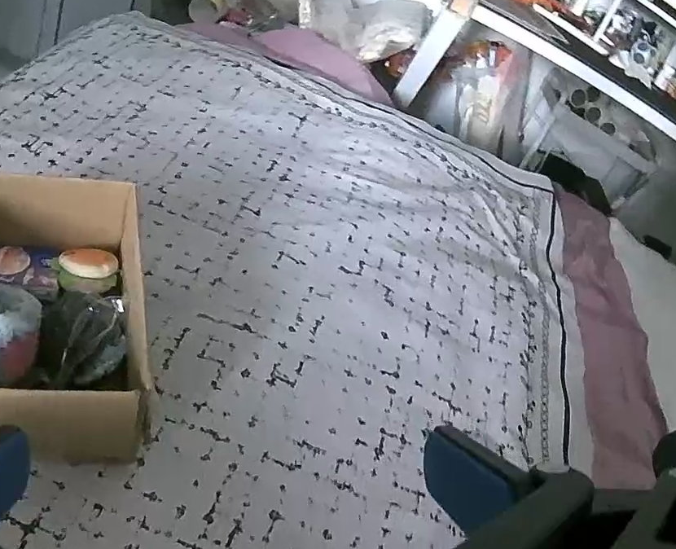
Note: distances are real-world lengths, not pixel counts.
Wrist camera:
the spot at (384, 192) distance from the spot at (671, 327) - 513 millimeters
foreground pick, the spot at (444, 290) vs the spot at (421, 371) - the spot at (421, 371)
the spot at (433, 533) distance from lens - 424 millimeters
the spot at (674, 330) observed depth - 844 millimeters
the spot at (671, 327) distance to camera - 847 millimeters
